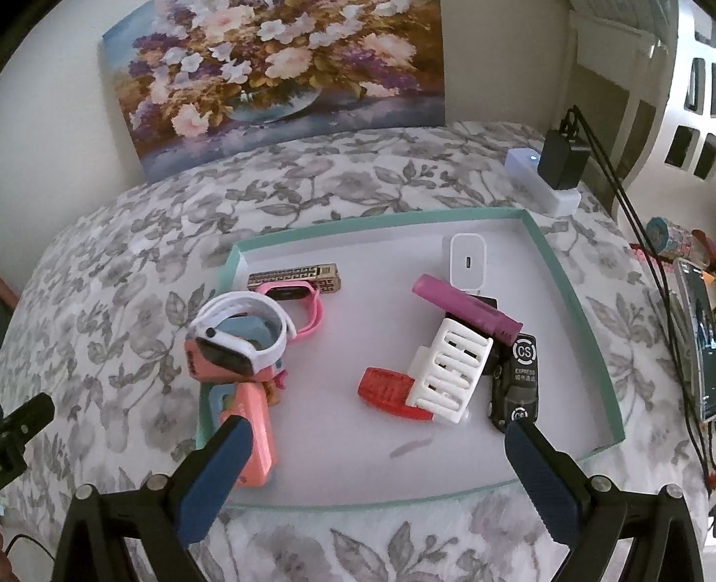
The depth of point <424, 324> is 9.1 in.
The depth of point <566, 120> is 9.1 in.
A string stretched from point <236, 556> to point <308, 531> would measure 2.4 in.
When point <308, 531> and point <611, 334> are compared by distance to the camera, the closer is point <308, 531>.
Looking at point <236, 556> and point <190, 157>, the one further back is point <190, 157>.
